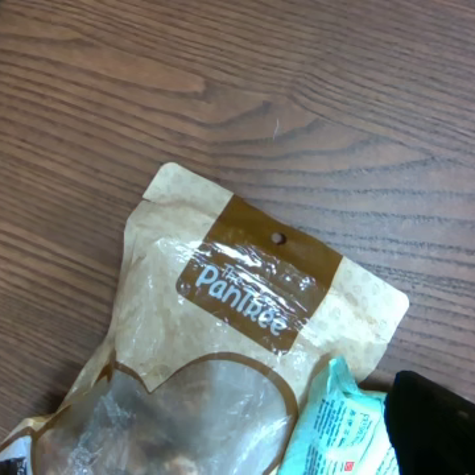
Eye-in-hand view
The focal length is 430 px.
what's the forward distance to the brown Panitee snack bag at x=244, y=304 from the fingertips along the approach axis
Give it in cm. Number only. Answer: 11.6
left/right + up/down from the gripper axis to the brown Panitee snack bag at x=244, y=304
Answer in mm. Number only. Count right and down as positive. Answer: (35, 57)
